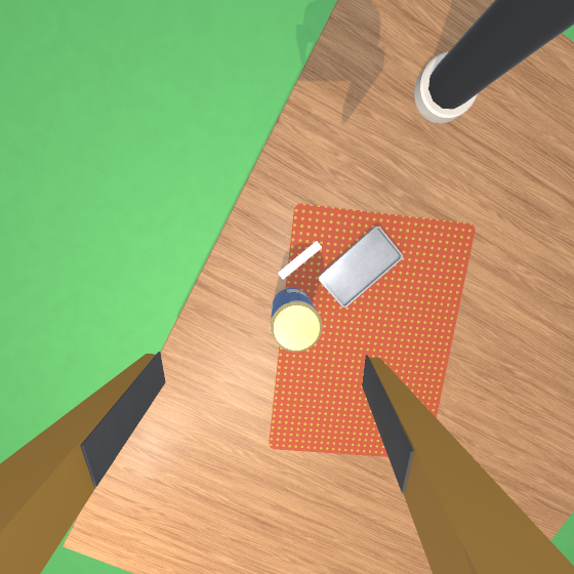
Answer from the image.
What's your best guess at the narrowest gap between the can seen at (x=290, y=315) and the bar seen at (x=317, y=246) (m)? 0.016
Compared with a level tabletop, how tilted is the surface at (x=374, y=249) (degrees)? 0
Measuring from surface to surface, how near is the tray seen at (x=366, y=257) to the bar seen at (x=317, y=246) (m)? 0.032
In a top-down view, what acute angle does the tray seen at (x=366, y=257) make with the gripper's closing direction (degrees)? 42
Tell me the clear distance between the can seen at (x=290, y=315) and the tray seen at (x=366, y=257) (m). 0.031
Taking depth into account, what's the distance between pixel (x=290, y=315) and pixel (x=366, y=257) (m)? 0.191
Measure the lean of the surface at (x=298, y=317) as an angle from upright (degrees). 90
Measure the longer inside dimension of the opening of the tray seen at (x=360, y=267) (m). 0.125
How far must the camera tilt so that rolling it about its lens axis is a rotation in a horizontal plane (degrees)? 9
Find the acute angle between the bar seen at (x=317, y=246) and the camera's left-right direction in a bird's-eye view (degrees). 39
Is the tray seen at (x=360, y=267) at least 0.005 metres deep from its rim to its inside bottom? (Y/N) Y
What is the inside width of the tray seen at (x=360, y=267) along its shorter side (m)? 0.065
